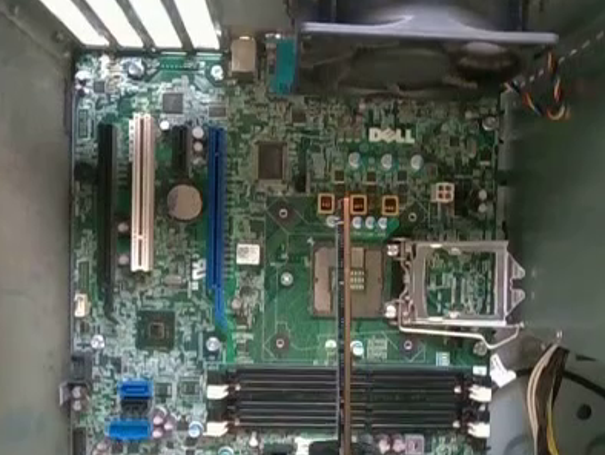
Guess how far the point at (168, 71) is from the lens.
Answer: Around 35.2 cm.
Which has the larger depth value, the point at (447, 14) or the point at (461, 122)?
Answer: It's the point at (461, 122).
Range to the point at (198, 282)?
Answer: Estimated at 34.9 cm.
depth of the point at (294, 374)
Answer: It's 34.5 cm away.
Estimate depth: the point at (375, 260).
Answer: The camera is 35.1 cm from the point at (375, 260).
What is the Euclidean distance between the point at (294, 374) and the point at (168, 71)?
Answer: 18.7 cm
need distance the point at (447, 14) to the point at (198, 282)
Answer: Roughly 20.3 cm.
